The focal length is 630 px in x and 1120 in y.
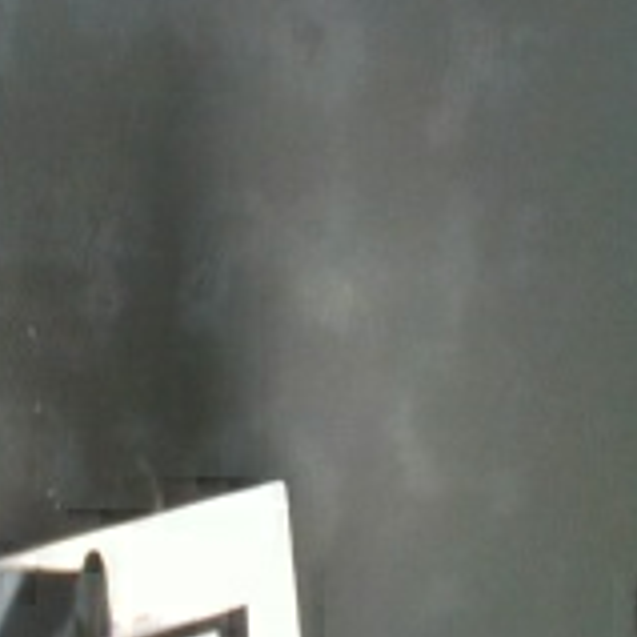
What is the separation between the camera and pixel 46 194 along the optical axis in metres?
0.144

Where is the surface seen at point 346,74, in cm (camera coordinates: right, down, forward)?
(0.7, -3.2, 14.7)

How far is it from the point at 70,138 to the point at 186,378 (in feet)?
0.145

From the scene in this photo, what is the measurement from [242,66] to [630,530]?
0.154 meters

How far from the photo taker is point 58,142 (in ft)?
0.464

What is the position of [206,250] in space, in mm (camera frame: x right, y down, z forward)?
(-27, -9, 155)

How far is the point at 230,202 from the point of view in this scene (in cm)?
15.2

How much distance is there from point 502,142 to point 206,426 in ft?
0.287

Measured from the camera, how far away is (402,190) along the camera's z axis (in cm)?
15.8

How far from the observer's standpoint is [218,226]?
153 millimetres

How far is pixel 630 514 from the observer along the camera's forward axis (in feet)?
0.674

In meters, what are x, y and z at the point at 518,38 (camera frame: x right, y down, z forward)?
(0.048, -0.038, 0.150)

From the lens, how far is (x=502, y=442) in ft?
0.617

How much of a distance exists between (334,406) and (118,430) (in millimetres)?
57

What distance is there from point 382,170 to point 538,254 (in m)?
0.047

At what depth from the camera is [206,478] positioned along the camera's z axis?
0.175 m

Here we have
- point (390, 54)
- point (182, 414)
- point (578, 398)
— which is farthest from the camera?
point (578, 398)

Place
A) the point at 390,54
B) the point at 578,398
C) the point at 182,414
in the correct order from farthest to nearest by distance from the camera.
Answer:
the point at 578,398 > the point at 182,414 > the point at 390,54

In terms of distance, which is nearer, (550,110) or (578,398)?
(550,110)

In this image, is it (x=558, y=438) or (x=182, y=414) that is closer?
(x=182, y=414)

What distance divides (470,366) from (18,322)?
4.62 inches

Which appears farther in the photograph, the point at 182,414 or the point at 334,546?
the point at 334,546

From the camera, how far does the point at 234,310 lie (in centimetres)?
16.1
